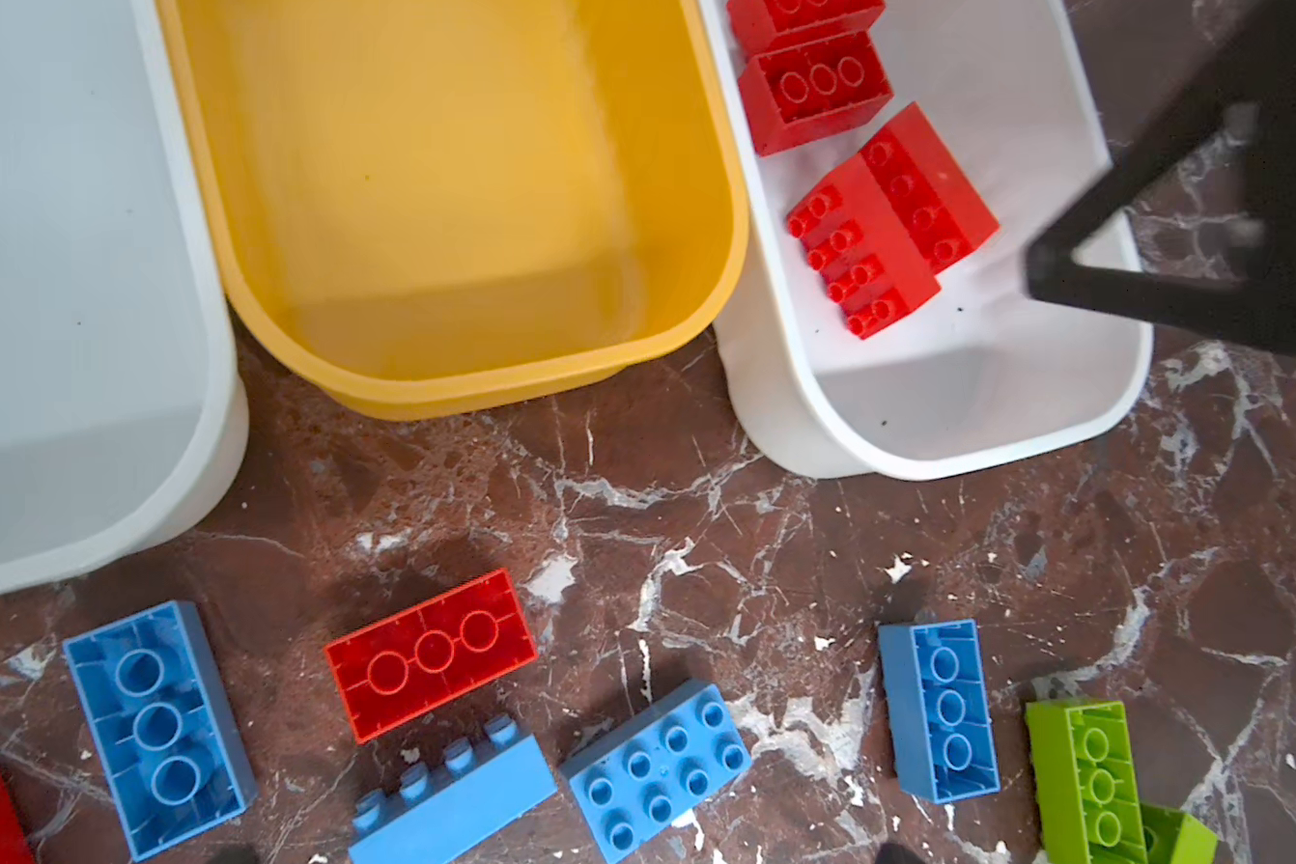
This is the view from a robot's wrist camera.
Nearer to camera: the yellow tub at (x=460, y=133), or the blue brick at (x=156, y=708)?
The blue brick
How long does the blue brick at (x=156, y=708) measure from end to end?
About 65 mm
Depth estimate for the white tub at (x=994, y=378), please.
About 303 mm
